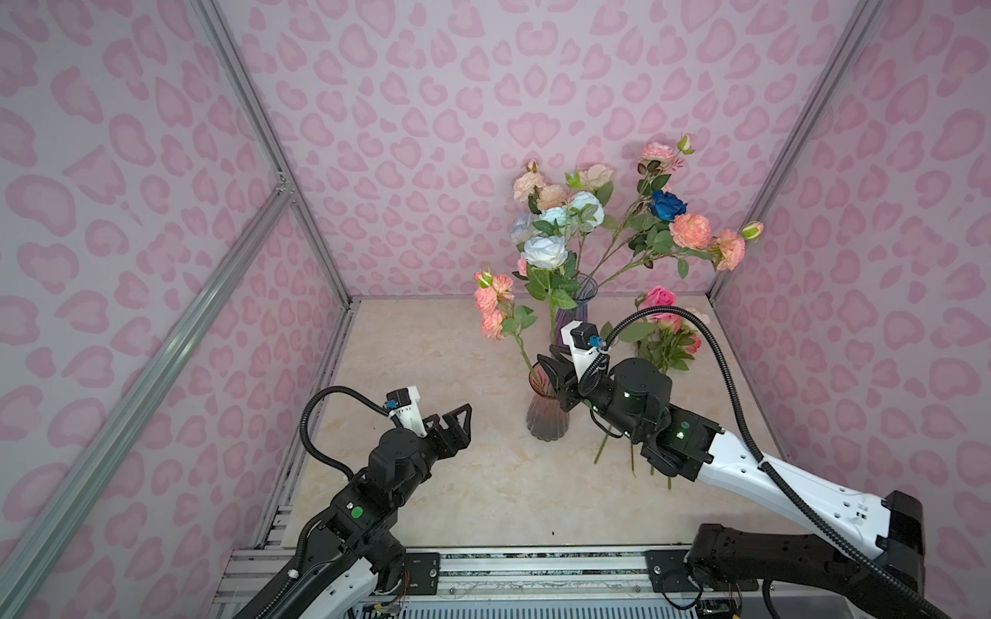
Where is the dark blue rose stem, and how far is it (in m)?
(669, 208), 0.748 m
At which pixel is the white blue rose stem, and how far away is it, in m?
(522, 229), 0.825 m
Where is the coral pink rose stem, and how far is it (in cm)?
(692, 240), 69.2 cm
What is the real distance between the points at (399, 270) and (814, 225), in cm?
107.7
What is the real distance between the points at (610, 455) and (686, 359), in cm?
36.3
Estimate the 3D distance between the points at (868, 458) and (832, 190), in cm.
55.1
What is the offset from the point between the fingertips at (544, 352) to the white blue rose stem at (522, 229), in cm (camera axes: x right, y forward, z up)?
-3.4, 14.7, 25.4
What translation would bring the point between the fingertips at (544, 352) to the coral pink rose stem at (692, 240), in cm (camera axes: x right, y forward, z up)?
26.6, 1.4, 20.0
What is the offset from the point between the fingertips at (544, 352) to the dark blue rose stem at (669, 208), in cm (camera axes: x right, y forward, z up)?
24.7, 7.0, 27.6
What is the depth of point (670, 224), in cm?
71.5
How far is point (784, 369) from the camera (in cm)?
97.2
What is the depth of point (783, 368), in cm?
97.3
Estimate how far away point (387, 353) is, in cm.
110.4
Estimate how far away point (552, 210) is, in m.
0.729
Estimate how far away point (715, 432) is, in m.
0.508
